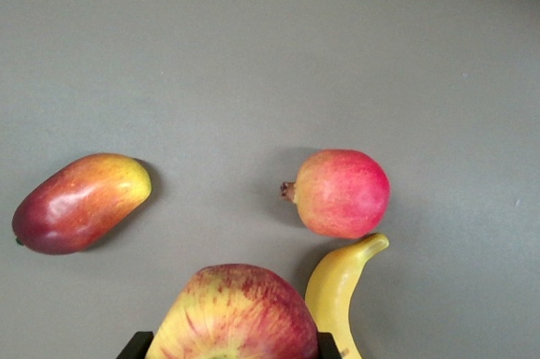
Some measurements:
The true width of the pinkish-red round fruit at pixel (339, 193) is 0.076 metres.
The distance of the pinkish-red round fruit at pixel (339, 193) from the banana at pixel (337, 274) is about 0.081 metres.
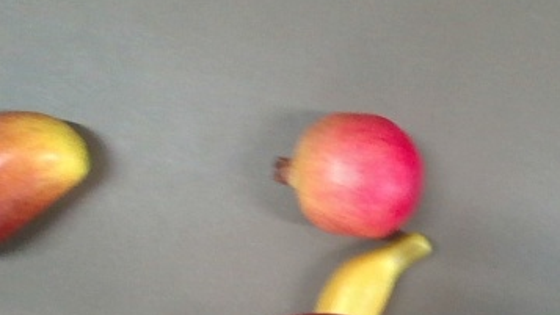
The distance of the banana at pixel (358, 287) from the pinkish-red round fruit at pixel (355, 166) is about 0.082 metres.
